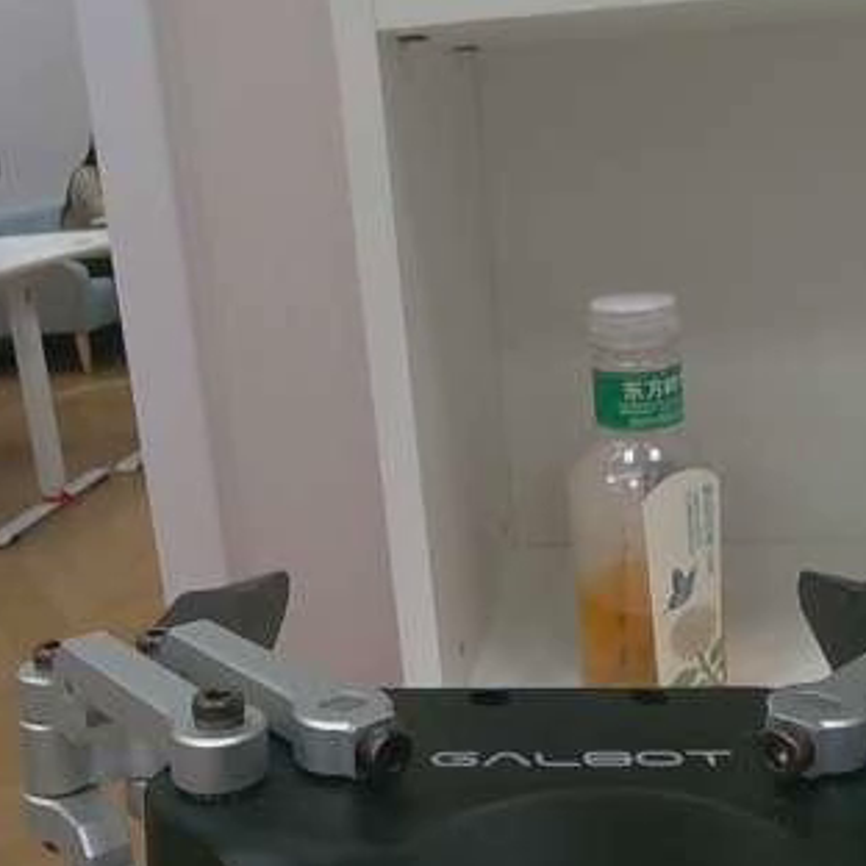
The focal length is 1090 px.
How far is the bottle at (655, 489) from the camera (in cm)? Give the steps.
Actual span ~ 6.7 cm
Edges: (569, 493), (716, 487)
Span in the image = sqrt((716 - 569)**2 + (493 - 487)**2) = 147 px
Distance from the camera = focal length * actual span / span in the image = 1090 * 6.7 / 147 = 49.7 cm
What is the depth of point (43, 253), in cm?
313.7
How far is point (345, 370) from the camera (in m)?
0.748
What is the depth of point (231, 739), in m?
0.126
